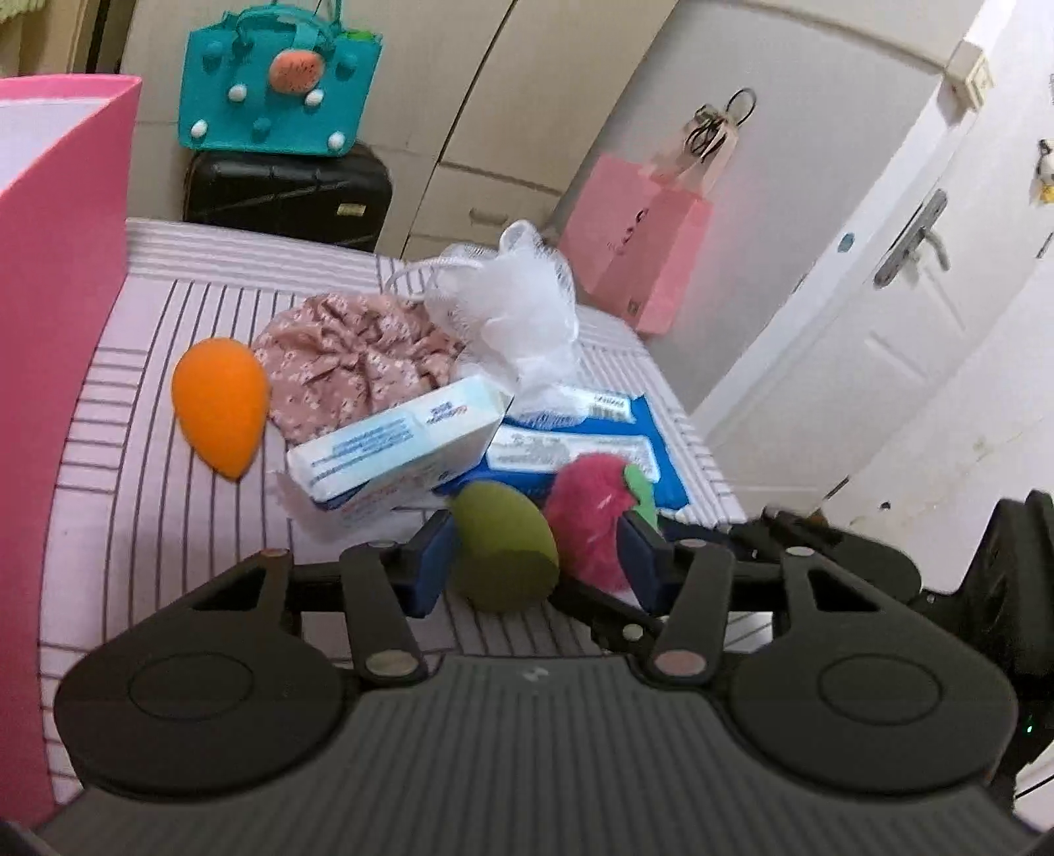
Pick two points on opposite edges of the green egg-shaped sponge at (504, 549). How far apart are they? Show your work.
Real size ~ 4.9 cm
Edge pixels: (504, 484), (504, 613)
Size in the image = 613 - 484 = 129 px
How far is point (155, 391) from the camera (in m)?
0.17
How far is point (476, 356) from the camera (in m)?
0.20
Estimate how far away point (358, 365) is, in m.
0.19
